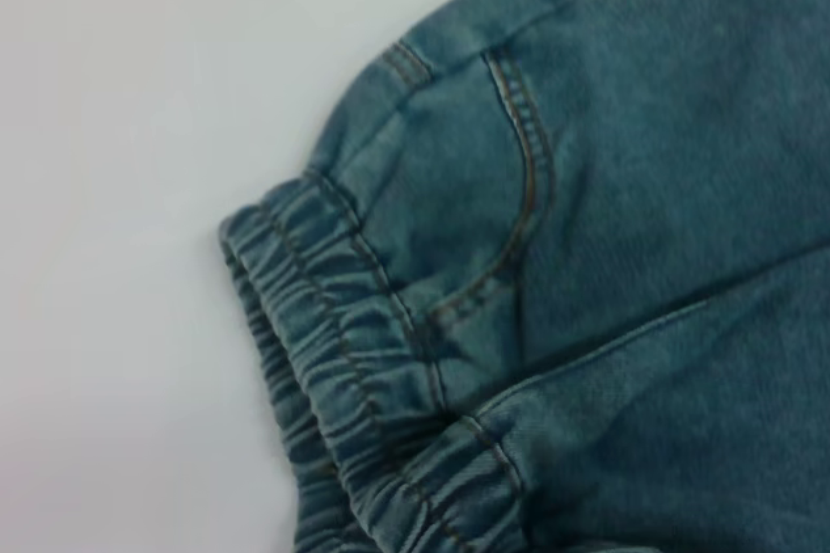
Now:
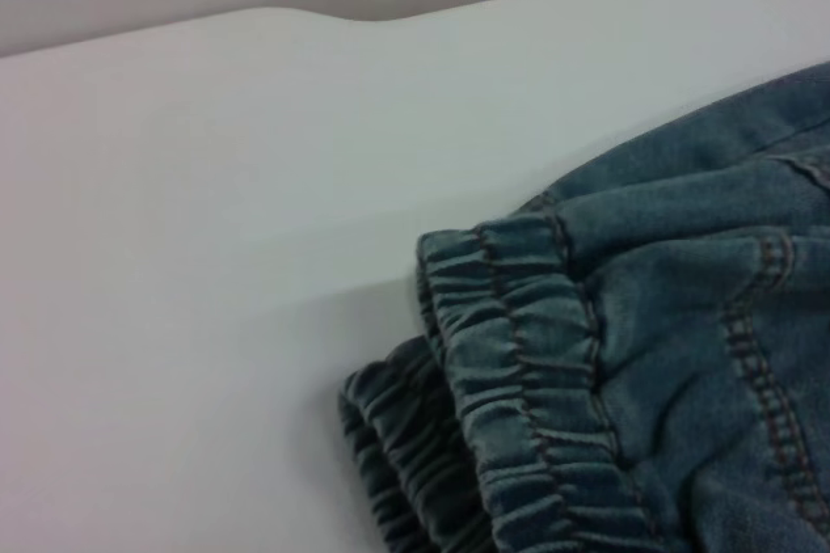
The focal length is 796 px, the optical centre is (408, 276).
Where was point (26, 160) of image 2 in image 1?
out of view
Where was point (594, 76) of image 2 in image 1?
out of view
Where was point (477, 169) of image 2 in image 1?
[367, 8]
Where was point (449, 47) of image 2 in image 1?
out of view
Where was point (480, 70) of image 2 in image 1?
out of view
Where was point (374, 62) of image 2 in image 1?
out of view
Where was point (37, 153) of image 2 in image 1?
out of view
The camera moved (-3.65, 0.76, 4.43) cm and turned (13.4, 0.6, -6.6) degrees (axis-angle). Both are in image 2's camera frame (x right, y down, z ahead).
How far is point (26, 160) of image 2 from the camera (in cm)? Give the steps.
Match in image 1: out of view, so can't triangulate
Estimated depth: about 30.1 cm
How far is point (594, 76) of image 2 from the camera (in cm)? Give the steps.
Match in image 1: out of view, so can't triangulate
Estimated depth: about 30.7 cm
